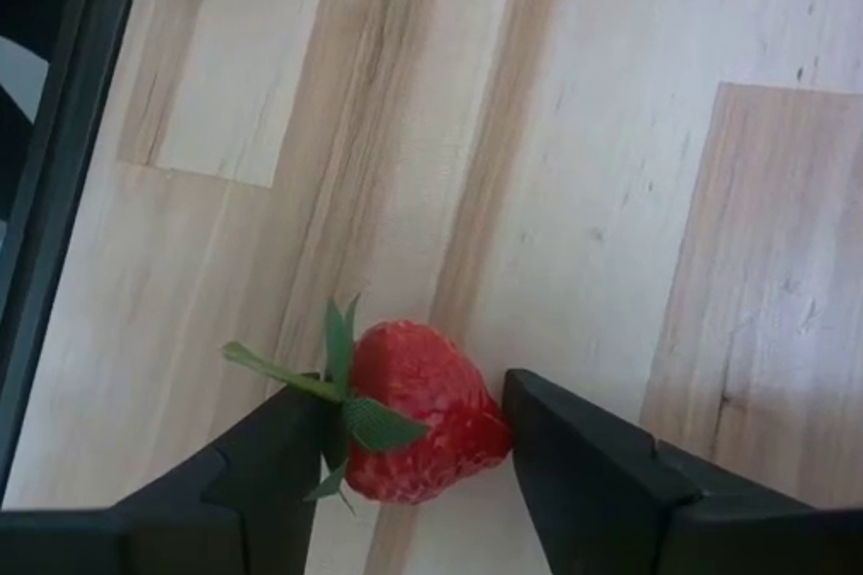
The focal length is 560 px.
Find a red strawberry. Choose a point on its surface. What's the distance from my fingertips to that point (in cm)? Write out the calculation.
Where the fingertips would meet: pixel (418, 392), depth: about 10.9 cm
Red strawberry: pixel (416, 373), depth: about 9.9 cm
Forward = object depth - fingertip depth = 9.9 - 10.9 = -1.0 cm
Right of the fingertips: about -0.1 cm
Down from the fingertips: about -0.5 cm
Straight-line distance = sqrt(forward^2 + right^2 + down^2) = sqrt((-1.0)^2 + (-0.1)^2 + (-0.5)^2) = 1.1 cm
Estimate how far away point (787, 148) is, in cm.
9.7
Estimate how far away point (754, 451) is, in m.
0.095
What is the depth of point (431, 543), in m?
0.108
